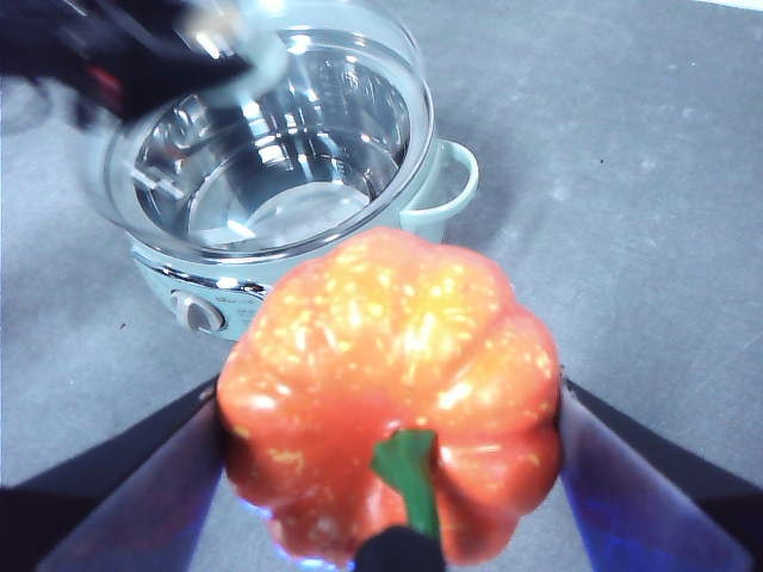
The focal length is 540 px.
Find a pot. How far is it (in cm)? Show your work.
Location: (168, 280)
Edge pixels: (128, 233), (426, 82)
Size in the image = √((426 - 128)² + (233 - 82)²) = 334 px
Actual size ≈ 22.9 cm
Distance from the camera = focal length × actual size / size in the image = 540 × 22.9 / 334 = 37.0 cm
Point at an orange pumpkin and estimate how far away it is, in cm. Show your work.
Location: (394, 380)
Edge pixels: (217, 396), (557, 396)
Size in the image = 557 - 217 = 340 px
Actual size ≈ 6.5 cm
Distance from the camera = focal length × actual size / size in the image = 540 × 6.5 / 340 = 10.3 cm
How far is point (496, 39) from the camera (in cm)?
64.2
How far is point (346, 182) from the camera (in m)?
0.51
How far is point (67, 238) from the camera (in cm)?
54.1
